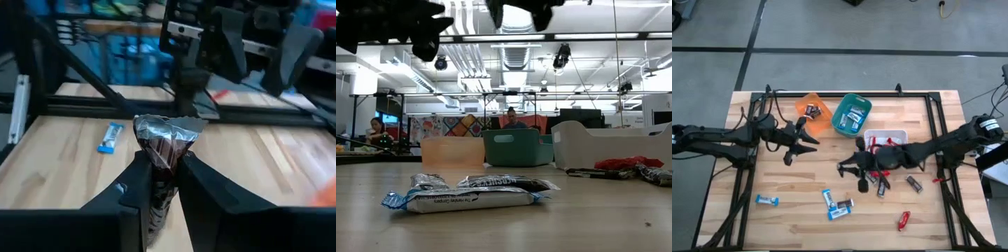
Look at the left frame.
What's the camera's distance to the dark brown candy bar @ (162,158)? (Unit: centimetres)
That's 9.2 centimetres.
Tell me the distance from the camera to the point at (38,159). (Unit: centimetres)
Maybe 41.8 centimetres.
What distance is the point at (236,164) from the camera at? (Unit: centimetres)
46.6 centimetres, roughly.
Is the point at (111,32) nearer the camera than the point at (200,11), or is it the reverse?
The point at (200,11), by the look of it.
